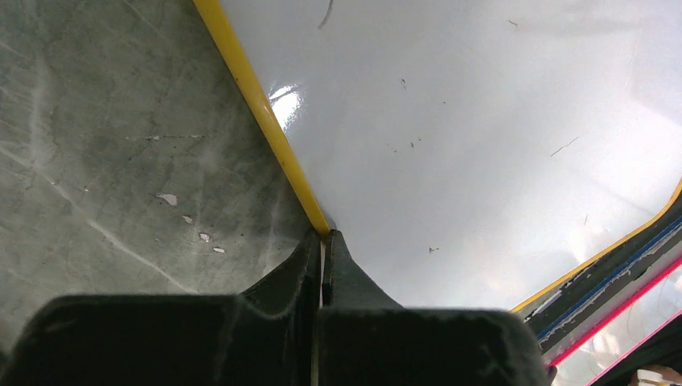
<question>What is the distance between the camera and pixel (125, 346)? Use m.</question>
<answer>about 0.031 m</answer>
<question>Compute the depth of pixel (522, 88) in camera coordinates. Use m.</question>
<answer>about 0.152 m</answer>
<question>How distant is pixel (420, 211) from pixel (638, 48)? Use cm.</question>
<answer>about 13.5 cm</answer>
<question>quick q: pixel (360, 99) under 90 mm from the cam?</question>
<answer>no</answer>
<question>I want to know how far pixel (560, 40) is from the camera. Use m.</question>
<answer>about 0.147 m</answer>
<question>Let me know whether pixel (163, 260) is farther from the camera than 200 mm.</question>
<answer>no</answer>
